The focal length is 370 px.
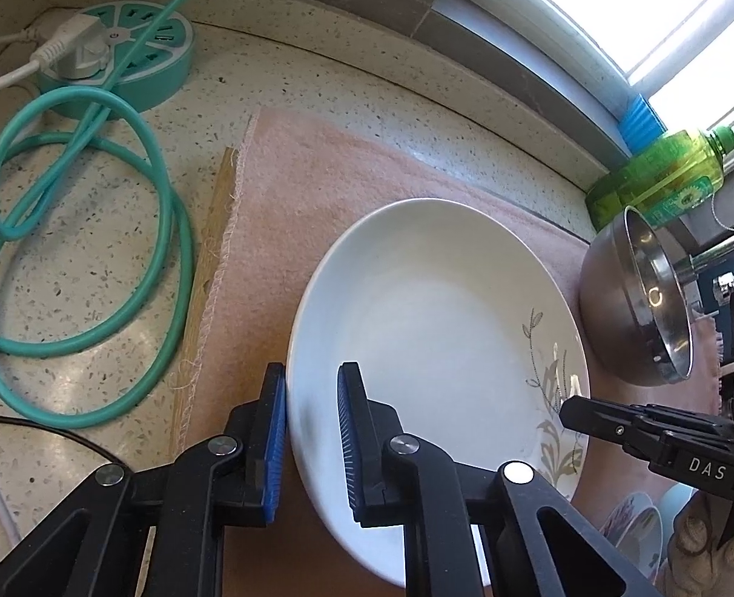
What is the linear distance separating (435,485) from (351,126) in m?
0.259

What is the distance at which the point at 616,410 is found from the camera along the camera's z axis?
0.164 metres

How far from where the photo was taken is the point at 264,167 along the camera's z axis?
0.163 meters

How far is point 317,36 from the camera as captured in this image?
0.855 ft

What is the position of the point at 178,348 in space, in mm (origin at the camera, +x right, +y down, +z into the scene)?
(-88, 24, 157)

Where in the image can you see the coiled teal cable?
[71,345]

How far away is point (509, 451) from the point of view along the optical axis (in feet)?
0.589

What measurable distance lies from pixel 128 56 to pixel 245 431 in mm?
205

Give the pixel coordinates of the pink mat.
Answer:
[321, 190]

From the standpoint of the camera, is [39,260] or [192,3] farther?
[192,3]

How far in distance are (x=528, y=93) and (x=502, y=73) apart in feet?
0.135

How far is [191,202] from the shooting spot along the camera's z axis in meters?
0.183

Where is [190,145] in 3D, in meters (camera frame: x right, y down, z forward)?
(-0.106, -0.093, 0.194)

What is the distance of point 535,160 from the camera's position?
39.9cm

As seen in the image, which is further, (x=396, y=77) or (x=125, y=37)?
(x=396, y=77)

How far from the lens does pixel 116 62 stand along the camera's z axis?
0.152 meters

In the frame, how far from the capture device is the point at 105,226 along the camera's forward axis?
15.5 cm

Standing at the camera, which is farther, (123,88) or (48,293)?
(123,88)

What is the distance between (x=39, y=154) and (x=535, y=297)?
308 mm

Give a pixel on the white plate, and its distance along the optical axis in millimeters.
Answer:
[433, 336], 177 millimeters
